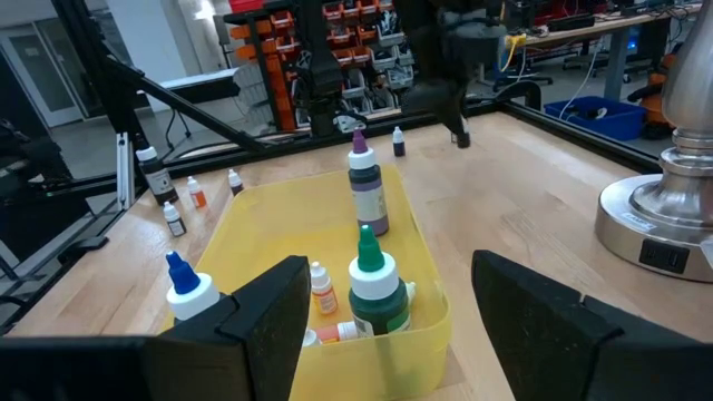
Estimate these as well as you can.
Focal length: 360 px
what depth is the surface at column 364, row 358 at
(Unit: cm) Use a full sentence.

The distance between the lens and the surface at column 364, row 358 is 20.7 cm.

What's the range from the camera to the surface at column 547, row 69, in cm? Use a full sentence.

The range from the camera to the surface at column 547, row 69 is 356.3 cm.

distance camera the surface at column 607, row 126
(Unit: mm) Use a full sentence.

The surface at column 607, row 126 appears at a camera distance of 2060 mm.

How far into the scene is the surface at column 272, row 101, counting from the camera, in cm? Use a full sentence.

The camera is separated from the surface at column 272, row 101 by 229.2 cm.

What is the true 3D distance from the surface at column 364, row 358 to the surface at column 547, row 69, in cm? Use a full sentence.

The surface at column 364, row 358 and the surface at column 547, row 69 are 410.3 cm apart.

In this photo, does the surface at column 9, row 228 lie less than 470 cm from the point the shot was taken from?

Yes.

